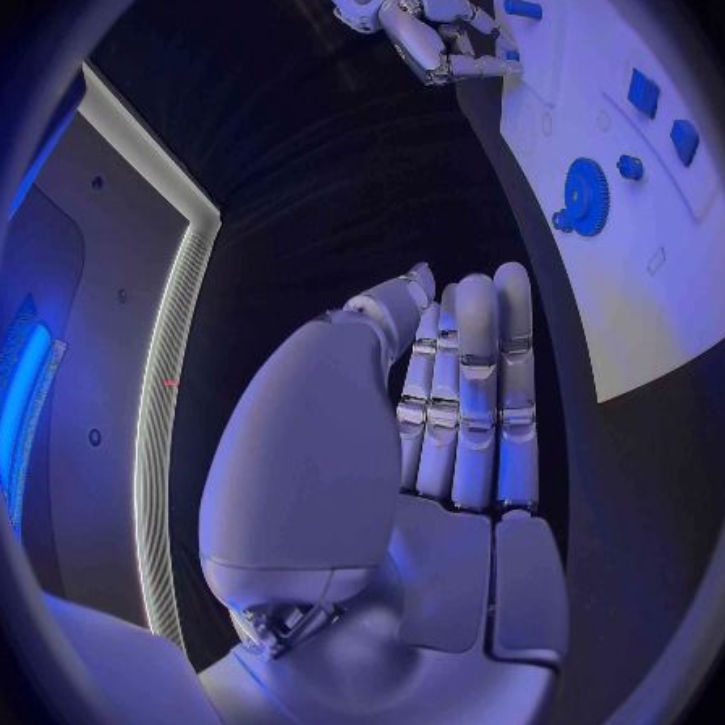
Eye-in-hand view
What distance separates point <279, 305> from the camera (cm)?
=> 92.7
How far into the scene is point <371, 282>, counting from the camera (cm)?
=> 77.0
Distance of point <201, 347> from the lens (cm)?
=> 111.5
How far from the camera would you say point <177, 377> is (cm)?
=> 106.6
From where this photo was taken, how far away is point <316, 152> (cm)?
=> 118.1
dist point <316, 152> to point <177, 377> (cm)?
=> 142.7
